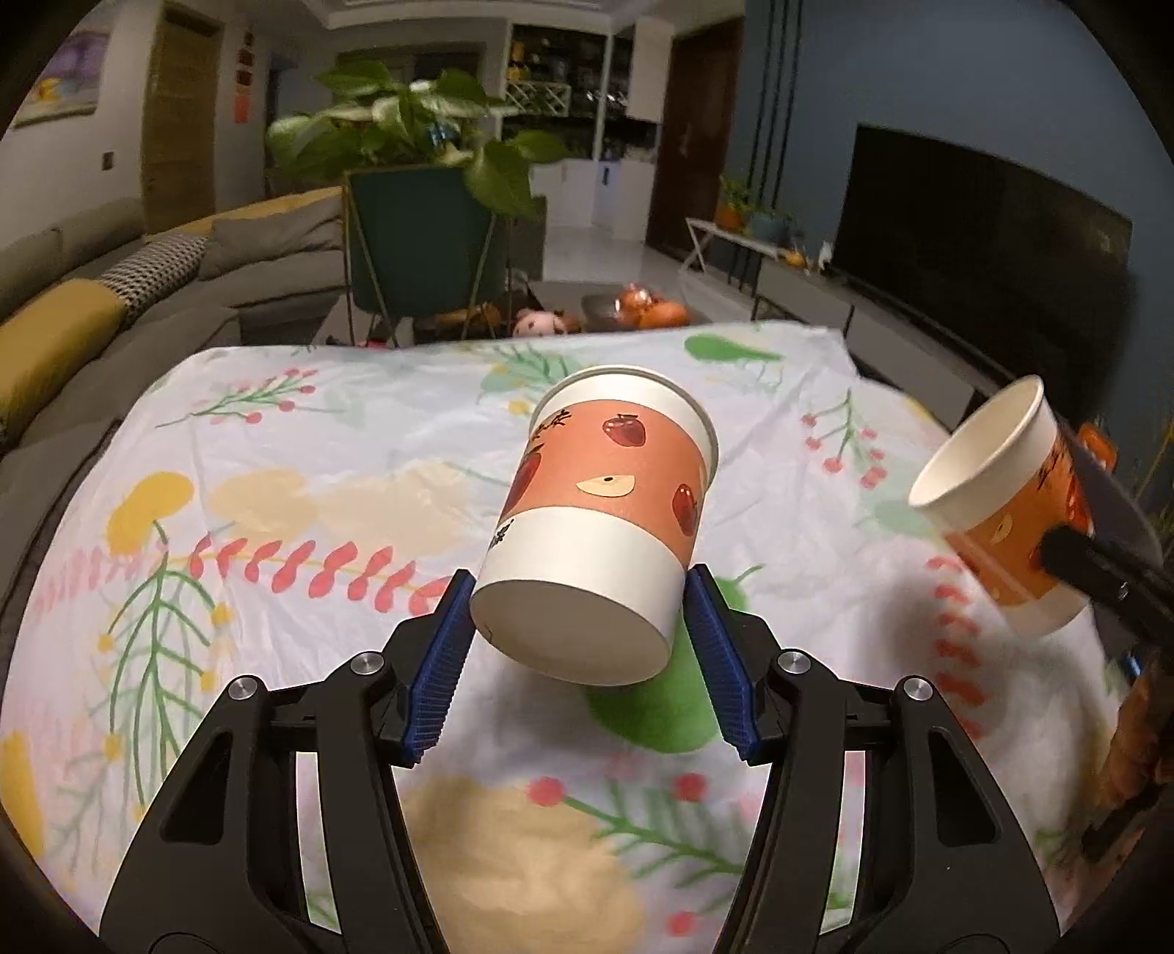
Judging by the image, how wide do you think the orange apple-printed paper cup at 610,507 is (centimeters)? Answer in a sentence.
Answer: The width of the orange apple-printed paper cup at 610,507 is 5.0 cm.
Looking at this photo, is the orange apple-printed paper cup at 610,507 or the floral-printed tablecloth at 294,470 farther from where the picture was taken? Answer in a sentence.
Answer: Of the orange apple-printed paper cup at 610,507 and the floral-printed tablecloth at 294,470, the one farther from the camera is the floral-printed tablecloth.
